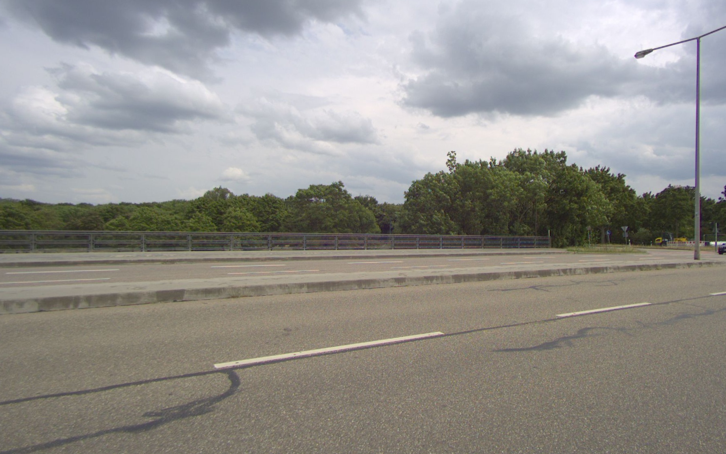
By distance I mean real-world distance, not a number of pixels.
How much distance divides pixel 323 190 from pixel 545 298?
68884mm

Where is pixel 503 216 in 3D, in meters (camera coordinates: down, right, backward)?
(-0.89, 12.93, -36.19)

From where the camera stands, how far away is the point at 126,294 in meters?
6.86

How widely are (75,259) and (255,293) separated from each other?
12860 millimetres

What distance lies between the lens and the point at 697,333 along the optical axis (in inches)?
225

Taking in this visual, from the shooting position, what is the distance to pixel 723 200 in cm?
7434

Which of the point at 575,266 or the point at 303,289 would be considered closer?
the point at 303,289

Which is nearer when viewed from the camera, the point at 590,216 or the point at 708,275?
the point at 708,275

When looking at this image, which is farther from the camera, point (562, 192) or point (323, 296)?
point (562, 192)

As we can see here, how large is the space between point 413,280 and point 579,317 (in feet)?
12.7

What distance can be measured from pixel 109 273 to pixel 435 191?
25930mm

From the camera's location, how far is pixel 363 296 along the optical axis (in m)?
7.96

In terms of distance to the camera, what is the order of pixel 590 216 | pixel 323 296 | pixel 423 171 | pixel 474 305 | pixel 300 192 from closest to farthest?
pixel 474 305, pixel 323 296, pixel 423 171, pixel 590 216, pixel 300 192

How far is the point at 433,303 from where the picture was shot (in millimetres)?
7478

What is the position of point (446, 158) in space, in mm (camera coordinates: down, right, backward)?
(-9845, 12413, -58772)

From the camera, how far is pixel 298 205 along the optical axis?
7438 centimetres

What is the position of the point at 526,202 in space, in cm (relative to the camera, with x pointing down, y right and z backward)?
(-240, 1685, -4039)

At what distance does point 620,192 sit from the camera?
6995 cm

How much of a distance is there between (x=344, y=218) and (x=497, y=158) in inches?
1259

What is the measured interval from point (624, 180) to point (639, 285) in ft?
246

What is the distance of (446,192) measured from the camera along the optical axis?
33.3m

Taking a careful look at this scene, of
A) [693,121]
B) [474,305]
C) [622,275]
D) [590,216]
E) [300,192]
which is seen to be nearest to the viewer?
[474,305]

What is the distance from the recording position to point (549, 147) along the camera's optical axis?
4196cm
